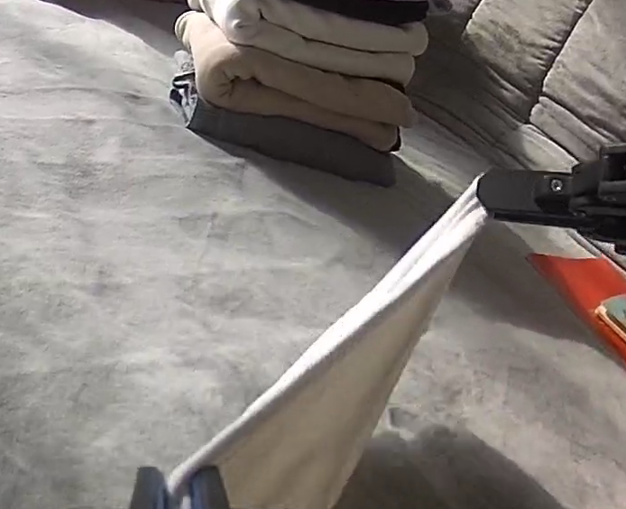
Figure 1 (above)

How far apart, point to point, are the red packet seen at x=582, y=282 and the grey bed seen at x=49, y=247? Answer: 51.3 cm
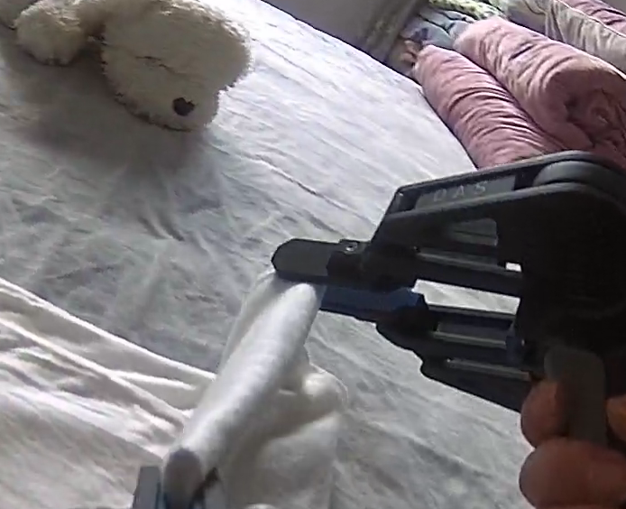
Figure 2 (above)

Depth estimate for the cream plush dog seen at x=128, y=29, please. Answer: 52.9 cm
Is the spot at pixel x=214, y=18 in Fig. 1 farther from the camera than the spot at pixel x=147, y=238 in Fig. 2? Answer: yes
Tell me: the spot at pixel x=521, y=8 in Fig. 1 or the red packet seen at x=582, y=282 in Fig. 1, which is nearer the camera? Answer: the red packet seen at x=582, y=282 in Fig. 1
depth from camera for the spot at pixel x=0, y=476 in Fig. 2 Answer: 20.4 cm
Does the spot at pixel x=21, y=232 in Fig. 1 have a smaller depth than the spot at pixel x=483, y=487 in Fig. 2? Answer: yes
